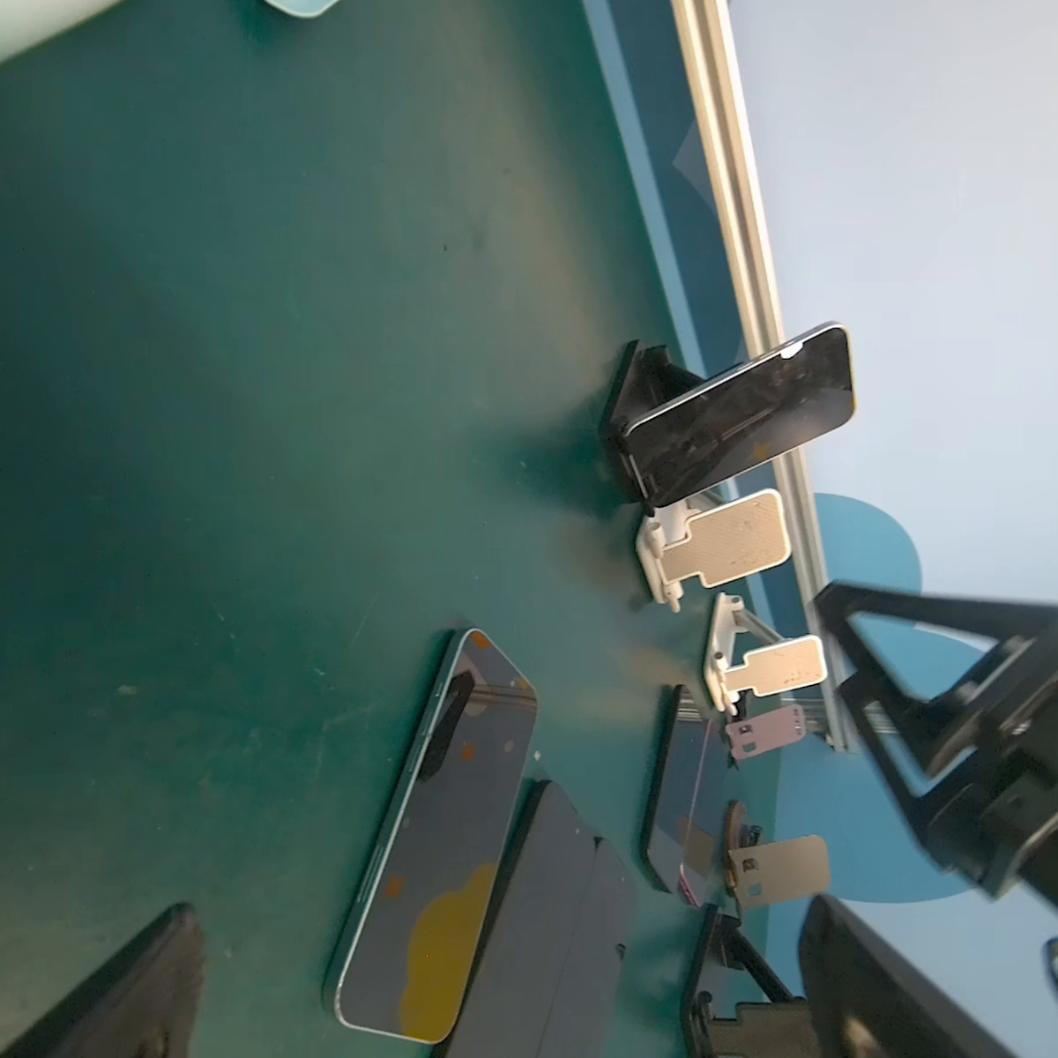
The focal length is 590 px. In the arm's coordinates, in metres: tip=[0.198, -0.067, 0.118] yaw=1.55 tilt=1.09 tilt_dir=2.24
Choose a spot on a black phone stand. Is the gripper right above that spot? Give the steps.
Black phone stand: pixel (644, 380)
Spot straight below the gripper: (153, 822)
Gap right in the image ≈ 0.324 m
Gap up in the image ≈ 0.231 m
Image right, in the arm's axes = (cos(yaw), sin(yaw)) = (cos(1.55), sin(1.55)) = (0.021, 1.000)
Image up, in the arm's axes = (-sin(yaw), cos(yaw)) = (-1.000, 0.021)
Move = gap right × image right + gap up × image up = 0.324 × (0.021, 1.000) + 0.231 × (-1.000, 0.021) = (-0.224, 0.329) m
New position = tip + move = (0.198, -0.067) + (-0.224, 0.329) = (-0.026, 0.262) m
Distance to move = √((-0.224)² + 0.329²) = 0.398 m
Lined up (within 0.02 m)? 0.398 ≥ 0.02, so no
